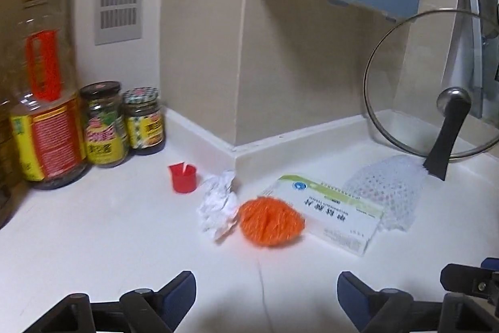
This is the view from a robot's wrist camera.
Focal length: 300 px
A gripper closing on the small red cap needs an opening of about 35 mm.
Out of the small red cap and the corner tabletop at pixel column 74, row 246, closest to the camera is the corner tabletop.
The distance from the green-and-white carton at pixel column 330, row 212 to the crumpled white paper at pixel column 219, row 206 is 123 mm.
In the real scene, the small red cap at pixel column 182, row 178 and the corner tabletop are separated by 159 mm, point to point.
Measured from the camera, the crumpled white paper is 317 mm away.
